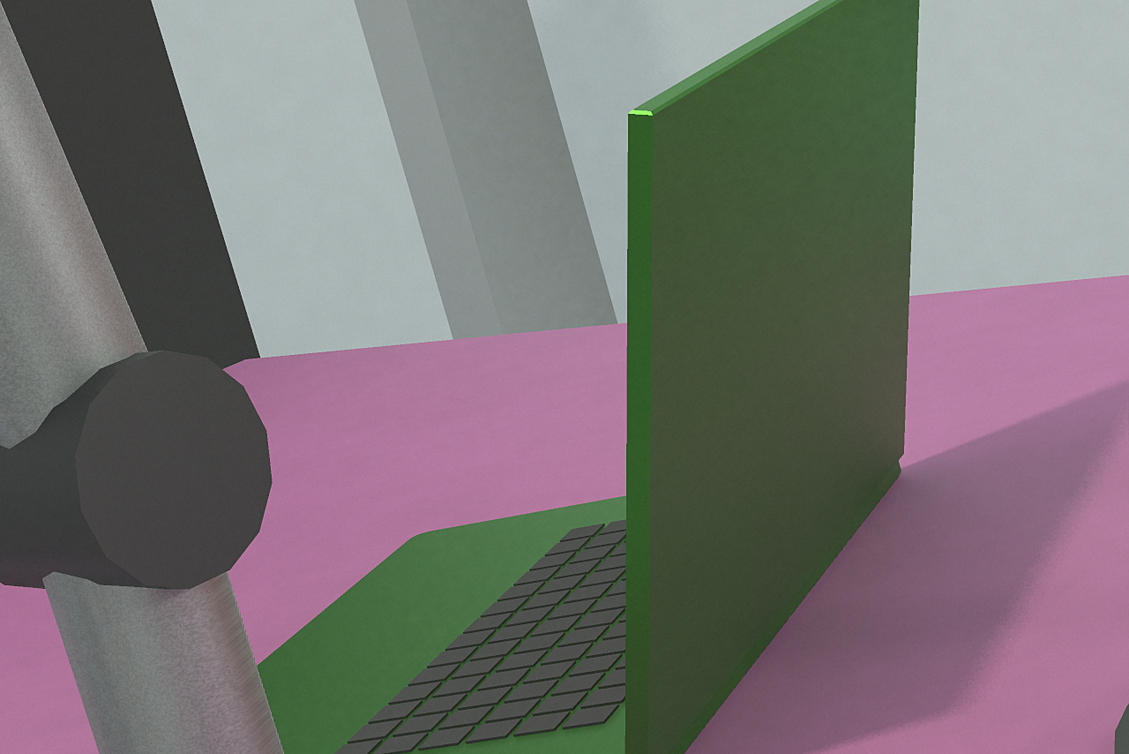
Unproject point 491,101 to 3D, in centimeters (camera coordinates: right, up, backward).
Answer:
(-7.0, 26.6, -274.1)

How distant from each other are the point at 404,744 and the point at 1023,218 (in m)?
2.915

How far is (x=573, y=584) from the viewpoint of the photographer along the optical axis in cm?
117.2

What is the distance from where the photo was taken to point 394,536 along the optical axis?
1406 mm

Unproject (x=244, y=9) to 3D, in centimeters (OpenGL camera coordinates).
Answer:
(-45.3, 52.0, -402.6)

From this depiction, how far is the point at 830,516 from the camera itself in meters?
1.133

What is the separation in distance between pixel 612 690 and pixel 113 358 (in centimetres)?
25.4

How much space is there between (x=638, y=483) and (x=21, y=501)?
0.633ft

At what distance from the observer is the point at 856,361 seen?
1.149m

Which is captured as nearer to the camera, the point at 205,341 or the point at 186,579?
the point at 186,579

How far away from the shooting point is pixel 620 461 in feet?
4.688

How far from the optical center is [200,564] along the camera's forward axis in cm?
85.2

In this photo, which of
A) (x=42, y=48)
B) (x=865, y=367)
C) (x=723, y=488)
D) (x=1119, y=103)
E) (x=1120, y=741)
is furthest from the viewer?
(x=1119, y=103)

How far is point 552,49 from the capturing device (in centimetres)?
393.3

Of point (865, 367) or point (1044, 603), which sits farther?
point (865, 367)

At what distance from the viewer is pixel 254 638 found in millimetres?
1286

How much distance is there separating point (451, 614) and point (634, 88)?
9.137 ft
